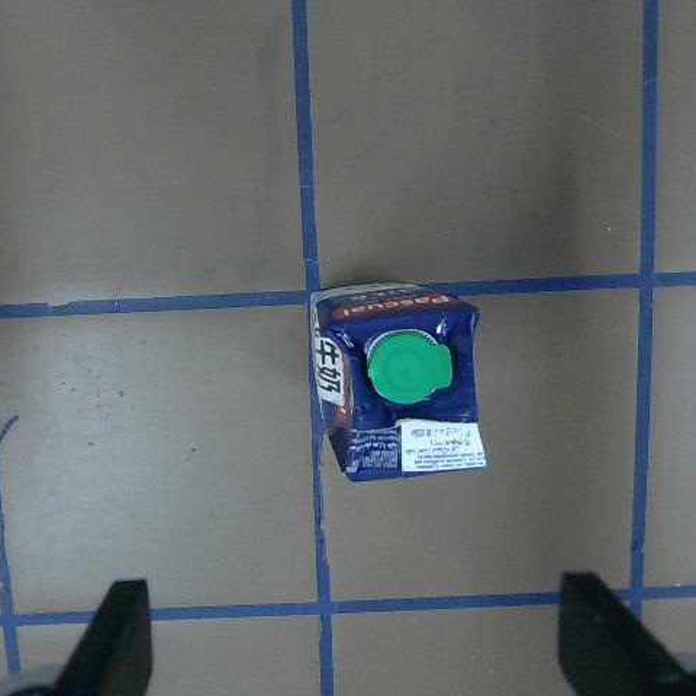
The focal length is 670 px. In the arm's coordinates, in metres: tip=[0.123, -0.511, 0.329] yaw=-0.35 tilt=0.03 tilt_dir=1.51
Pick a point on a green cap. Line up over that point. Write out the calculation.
Green cap: at (408, 366)
Going straight down, the gripper lands at: (327, 427)
Error right in the image ≈ 0.034 m
Error up in the image ≈ 0.038 m
Image right, in the arm's axes = (cos(yaw), sin(yaw)) = (cos(-0.35), sin(-0.35)) = (0.939, -0.343)
Image up, in the arm's axes = (-sin(yaw), cos(yaw)) = (0.343, 0.939)
Move = error right × image right + error up × image up = 0.034 × (0.939, -0.343) + 0.038 × (0.343, 0.939) = (0.045, 0.024) m
New position = tip + move = (0.123, -0.511) + (0.045, 0.024) = (0.168, -0.487) m
Length of the move = √(0.045² + 0.024²) = 0.051 m
Lined up before the move (within 0.02 m)? 0.051 ≥ 0.02, so no
